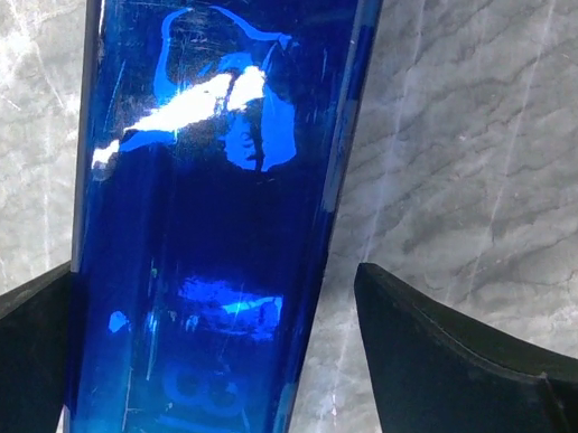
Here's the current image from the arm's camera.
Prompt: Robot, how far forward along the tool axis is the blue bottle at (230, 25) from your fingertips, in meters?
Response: 0.016 meters

